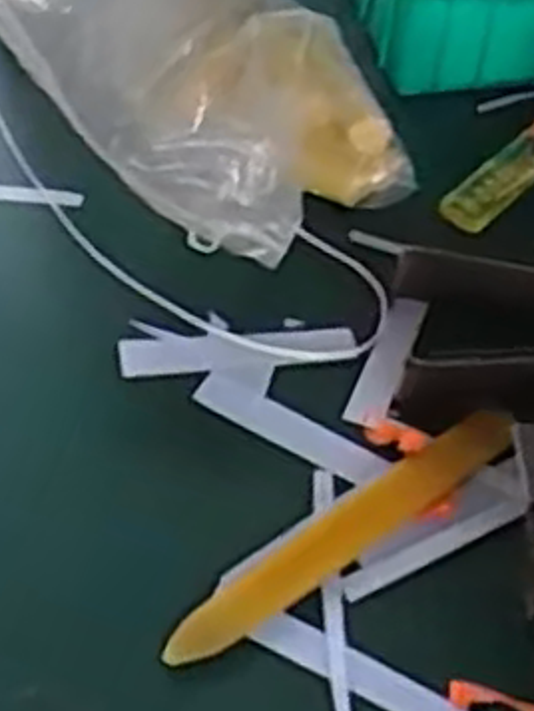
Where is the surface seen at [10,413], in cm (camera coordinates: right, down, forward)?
(-10.3, 2.3, 50.4)

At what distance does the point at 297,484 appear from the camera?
48.6cm

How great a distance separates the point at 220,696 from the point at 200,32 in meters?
0.28

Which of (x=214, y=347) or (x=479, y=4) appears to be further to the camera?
(x=479, y=4)

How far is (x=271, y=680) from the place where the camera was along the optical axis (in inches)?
17.24

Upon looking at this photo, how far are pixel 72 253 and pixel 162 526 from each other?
0.15m

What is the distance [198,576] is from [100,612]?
0.118 feet

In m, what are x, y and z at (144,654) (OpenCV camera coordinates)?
(-0.042, 0.099, 0.436)

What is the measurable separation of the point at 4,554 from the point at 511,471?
191mm

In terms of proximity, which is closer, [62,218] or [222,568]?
[222,568]

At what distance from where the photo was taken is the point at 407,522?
1.557ft

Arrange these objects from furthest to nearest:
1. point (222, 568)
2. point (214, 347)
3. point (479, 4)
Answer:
1. point (479, 4)
2. point (214, 347)
3. point (222, 568)

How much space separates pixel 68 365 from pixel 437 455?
152 mm

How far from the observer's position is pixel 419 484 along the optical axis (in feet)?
1.59

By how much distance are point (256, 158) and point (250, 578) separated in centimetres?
17.6

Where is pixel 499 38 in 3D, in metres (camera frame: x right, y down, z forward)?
(0.114, -0.155, 0.608)

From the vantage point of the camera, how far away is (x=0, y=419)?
1.649ft

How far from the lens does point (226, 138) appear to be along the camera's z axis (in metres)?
0.52

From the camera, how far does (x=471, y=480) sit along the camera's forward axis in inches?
19.17

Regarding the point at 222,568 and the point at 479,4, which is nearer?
the point at 222,568

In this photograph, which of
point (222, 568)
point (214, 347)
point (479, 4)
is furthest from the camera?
point (479, 4)

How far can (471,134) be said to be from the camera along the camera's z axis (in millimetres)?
614

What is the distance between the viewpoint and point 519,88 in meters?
0.63
